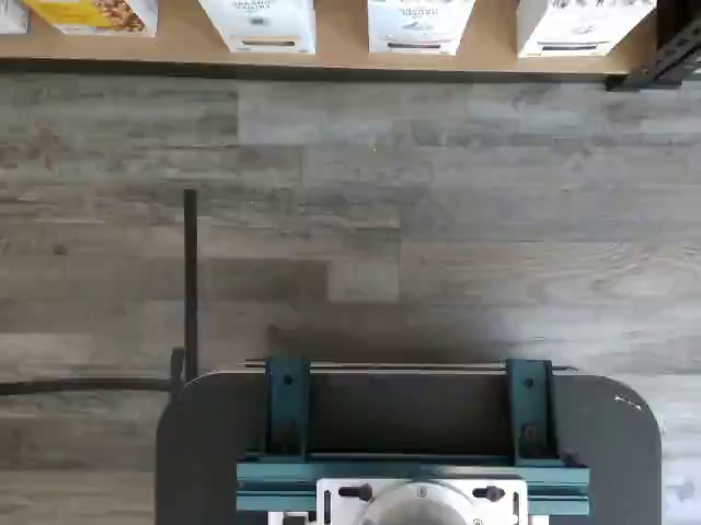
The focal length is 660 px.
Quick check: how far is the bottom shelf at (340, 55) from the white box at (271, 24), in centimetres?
13.2 cm.

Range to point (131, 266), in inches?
39.4 in.

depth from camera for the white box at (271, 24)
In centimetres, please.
82.2 cm.

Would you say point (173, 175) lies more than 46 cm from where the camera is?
Yep.

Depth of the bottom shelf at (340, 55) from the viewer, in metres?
0.926 m.

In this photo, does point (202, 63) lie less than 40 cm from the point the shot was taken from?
Nope.

